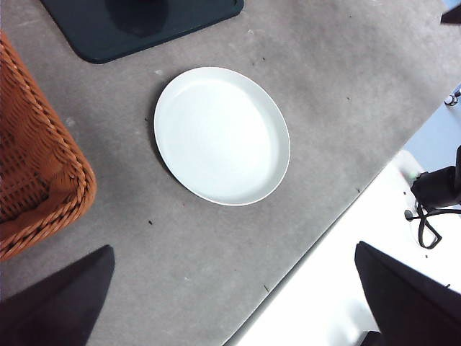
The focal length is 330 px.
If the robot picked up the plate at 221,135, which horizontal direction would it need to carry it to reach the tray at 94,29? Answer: Left
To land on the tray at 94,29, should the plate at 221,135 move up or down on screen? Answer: Up
